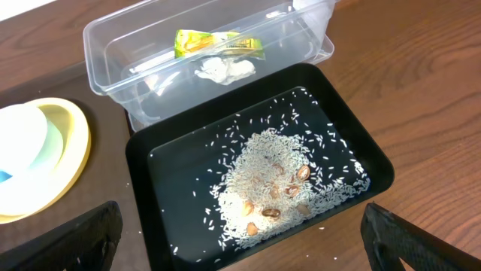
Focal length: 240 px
What's the distance between the gripper's fingertips and the black tray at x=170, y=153, in inches? Answer: 9.9 inches
